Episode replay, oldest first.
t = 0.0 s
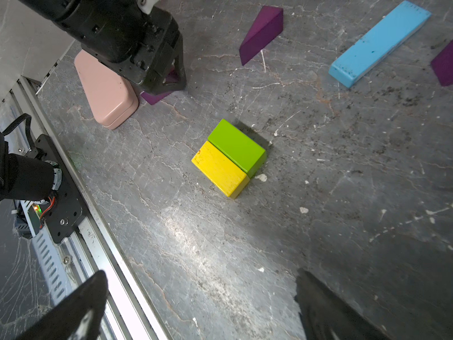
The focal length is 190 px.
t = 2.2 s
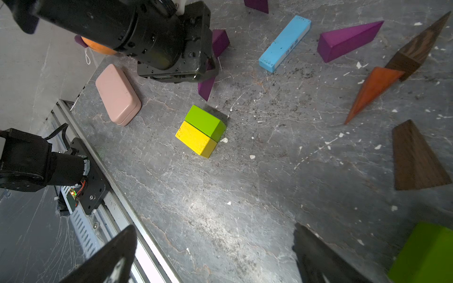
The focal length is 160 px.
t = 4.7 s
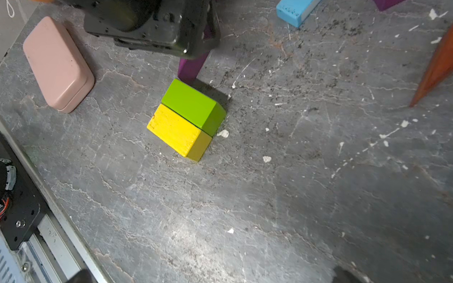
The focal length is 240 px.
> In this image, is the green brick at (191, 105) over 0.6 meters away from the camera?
nope
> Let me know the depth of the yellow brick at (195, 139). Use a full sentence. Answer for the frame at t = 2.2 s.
In camera coordinates, the yellow brick at (195, 139) has a depth of 0.245 meters.
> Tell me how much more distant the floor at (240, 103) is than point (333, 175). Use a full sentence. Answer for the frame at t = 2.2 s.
Subtracting the depth of point (333, 175) from that of the floor at (240, 103) gives 0.072 meters.
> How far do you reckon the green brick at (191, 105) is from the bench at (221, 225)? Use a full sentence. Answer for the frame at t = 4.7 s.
Measured in 3D, the distance from the green brick at (191, 105) to the bench at (221, 225) is 0.113 meters.
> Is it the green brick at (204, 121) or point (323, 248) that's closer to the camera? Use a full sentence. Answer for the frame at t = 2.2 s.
From the camera's viewpoint, the closer of the green brick at (204, 121) and point (323, 248) is point (323, 248).
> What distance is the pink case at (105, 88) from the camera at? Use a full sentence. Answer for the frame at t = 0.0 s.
In camera coordinates, the pink case at (105, 88) has a depth of 0.277 meters.
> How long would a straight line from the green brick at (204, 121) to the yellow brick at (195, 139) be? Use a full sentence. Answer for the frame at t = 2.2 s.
Measured point to point, the green brick at (204, 121) and the yellow brick at (195, 139) are 0.030 meters apart.
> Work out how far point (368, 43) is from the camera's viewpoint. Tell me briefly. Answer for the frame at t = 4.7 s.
The depth of point (368, 43) is 0.228 meters.
